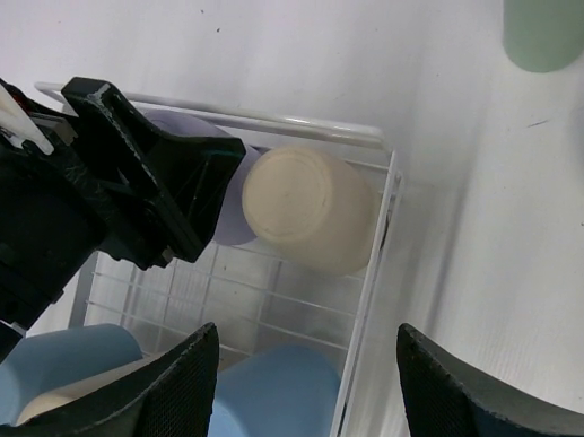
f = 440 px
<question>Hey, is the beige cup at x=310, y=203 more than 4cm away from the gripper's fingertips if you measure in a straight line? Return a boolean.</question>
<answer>True</answer>
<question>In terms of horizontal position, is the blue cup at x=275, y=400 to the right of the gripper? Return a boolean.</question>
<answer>False</answer>
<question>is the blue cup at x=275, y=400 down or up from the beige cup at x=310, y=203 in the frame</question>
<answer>Down.</answer>
